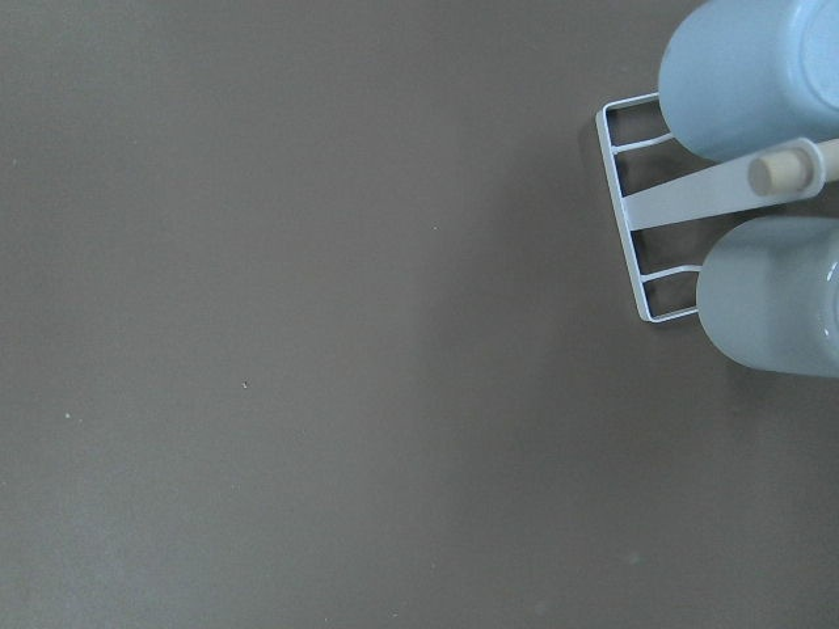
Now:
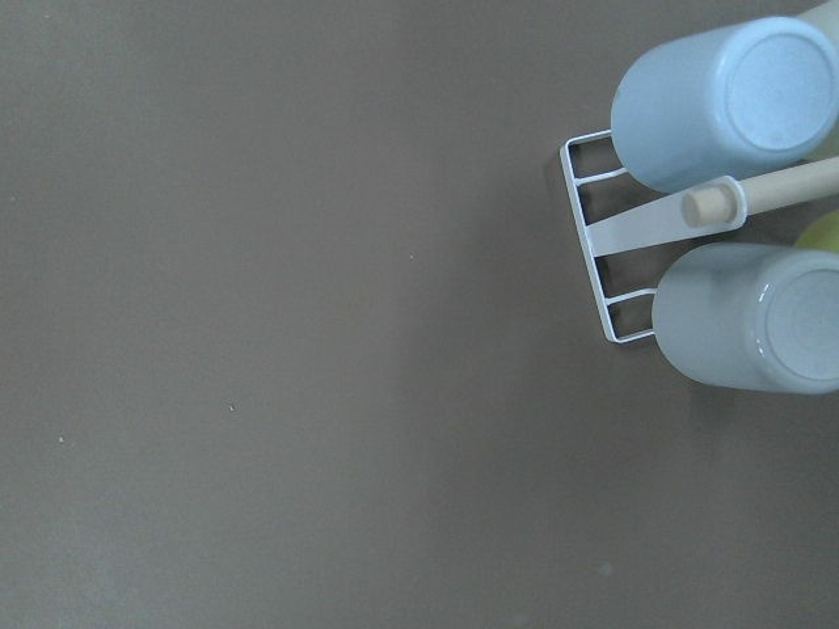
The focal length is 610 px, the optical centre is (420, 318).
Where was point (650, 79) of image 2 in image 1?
[708, 34]
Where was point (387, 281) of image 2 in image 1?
[410, 253]
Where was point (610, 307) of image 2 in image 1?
[645, 284]
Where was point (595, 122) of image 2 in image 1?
[636, 86]
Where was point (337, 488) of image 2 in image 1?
[355, 469]
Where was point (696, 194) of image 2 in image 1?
[767, 158]
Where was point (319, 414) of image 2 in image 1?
[336, 393]
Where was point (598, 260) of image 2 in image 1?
[634, 234]
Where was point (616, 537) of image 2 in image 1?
[645, 525]
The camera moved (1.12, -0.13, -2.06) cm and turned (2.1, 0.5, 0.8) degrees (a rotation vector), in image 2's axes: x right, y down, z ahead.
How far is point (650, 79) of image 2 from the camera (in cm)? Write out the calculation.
Same point in image 1: (708, 34)
Lens distortion: small
Corrected for the turn = (708, 34) rotated by (-2.1, -0.5, -0.8) degrees = (693, 58)
Parallax in x = 693 - 650 = 43 px
Pixels from centre = 693 - 420 = 273 px
Depth = (focal length * move right - pixels from centre * move ahead) / parallax = (610 * 1.12 - 273 * (-2.06)) / 43 = (683.2 - (-562.38)) / 43 = 1245.58 / 43 = 29.0 cm
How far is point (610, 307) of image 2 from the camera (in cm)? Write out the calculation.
Same point in image 1: (645, 284)
Lens distortion: small
Corrected for the turn = (645, 284) rotated by (-2.1, -0.5, -0.8) degrees = (638, 303)
Parallax in x = 638 - 610 = 28 px
Pixels from centre = 638 - 420 = 218 px
Depth = (focal length * move right - pixels from centre * move ahead) / parallax = (610 * 1.12 - 218 * (-2.06)) / 28 = (683.2 - (-449.08)) / 28 = 1132.28 / 28 = 40.4 cm
